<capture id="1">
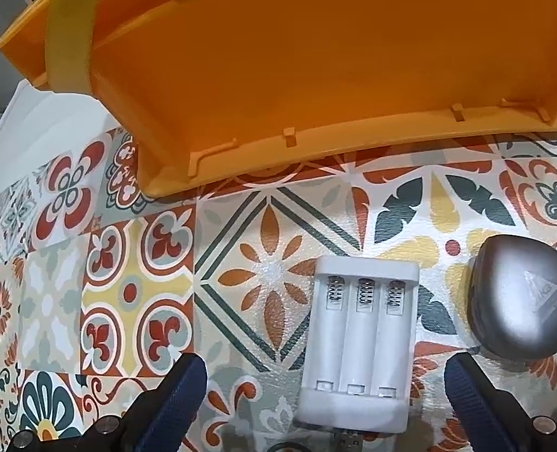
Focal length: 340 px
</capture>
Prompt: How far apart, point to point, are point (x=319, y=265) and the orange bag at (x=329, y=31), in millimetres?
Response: 100 mm.

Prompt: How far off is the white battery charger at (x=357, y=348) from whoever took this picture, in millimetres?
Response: 137 mm.

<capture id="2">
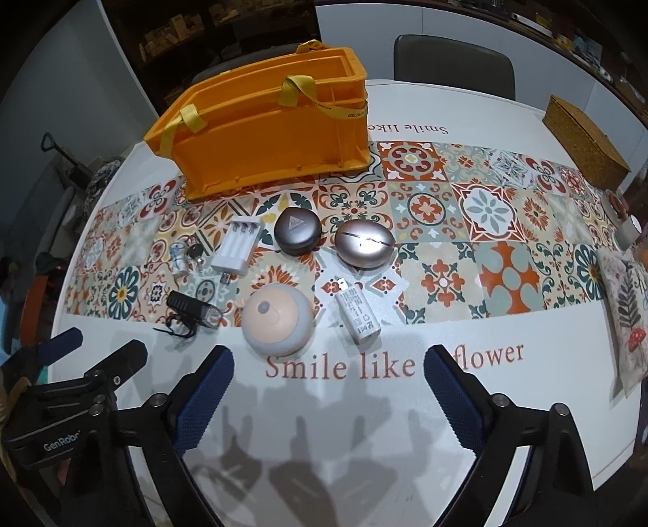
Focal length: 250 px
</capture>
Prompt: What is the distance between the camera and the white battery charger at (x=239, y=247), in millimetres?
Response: 293 mm.

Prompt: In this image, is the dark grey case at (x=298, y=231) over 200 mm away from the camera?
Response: Yep.

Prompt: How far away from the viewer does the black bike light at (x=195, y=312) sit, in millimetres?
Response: 239 mm.

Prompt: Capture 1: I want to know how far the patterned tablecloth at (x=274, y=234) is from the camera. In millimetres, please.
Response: 178 mm.

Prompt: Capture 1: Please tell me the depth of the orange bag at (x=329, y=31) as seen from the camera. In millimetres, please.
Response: 117 mm.

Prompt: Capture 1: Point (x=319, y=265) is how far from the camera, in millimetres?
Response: 149 mm.

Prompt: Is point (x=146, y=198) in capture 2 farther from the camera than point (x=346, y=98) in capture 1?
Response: Yep.

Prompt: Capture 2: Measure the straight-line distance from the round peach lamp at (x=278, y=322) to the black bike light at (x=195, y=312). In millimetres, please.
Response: 99 mm.

